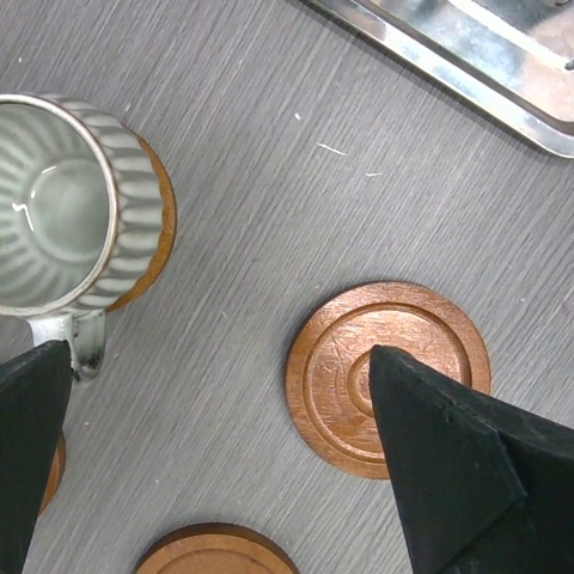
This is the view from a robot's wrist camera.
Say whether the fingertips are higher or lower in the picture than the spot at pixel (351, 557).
Higher
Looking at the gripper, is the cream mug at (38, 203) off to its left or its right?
Left
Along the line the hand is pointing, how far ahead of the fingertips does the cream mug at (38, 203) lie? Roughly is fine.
5 inches
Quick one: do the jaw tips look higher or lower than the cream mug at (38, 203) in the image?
Lower
